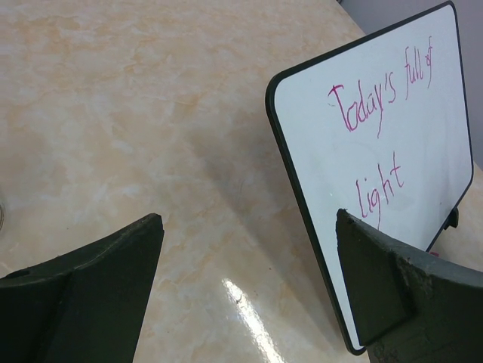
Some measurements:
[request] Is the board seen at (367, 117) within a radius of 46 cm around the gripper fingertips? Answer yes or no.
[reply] Yes.
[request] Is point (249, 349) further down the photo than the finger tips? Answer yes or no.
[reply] Yes.
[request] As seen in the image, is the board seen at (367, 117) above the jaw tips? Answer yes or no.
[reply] Yes.
